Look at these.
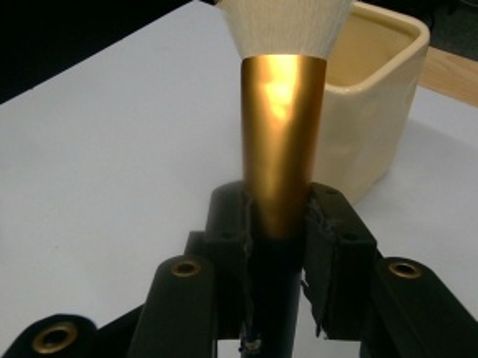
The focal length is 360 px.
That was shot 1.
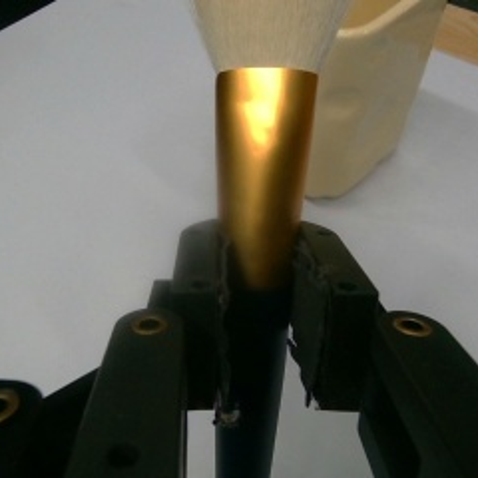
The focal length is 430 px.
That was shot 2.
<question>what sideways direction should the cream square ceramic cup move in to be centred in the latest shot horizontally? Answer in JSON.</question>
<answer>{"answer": "left"}</answer>
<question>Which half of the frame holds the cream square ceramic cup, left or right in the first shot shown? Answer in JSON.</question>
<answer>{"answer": "right"}</answer>
